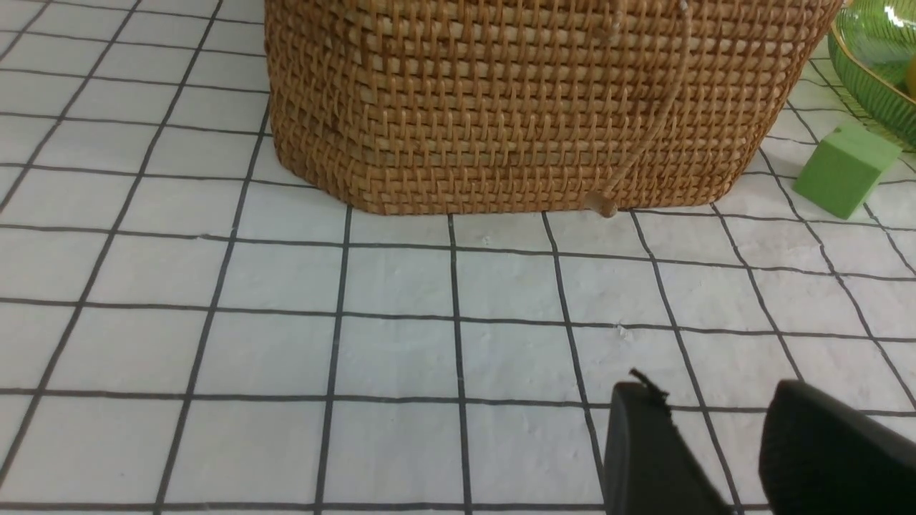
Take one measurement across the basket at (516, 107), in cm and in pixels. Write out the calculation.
Physical size ≈ 23.8 cm
Opposite edges: (269, 108), (781, 108)
Size in the image = 781 − 269 = 512 px
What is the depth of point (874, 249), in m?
0.337
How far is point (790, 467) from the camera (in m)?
0.103
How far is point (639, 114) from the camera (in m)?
0.284
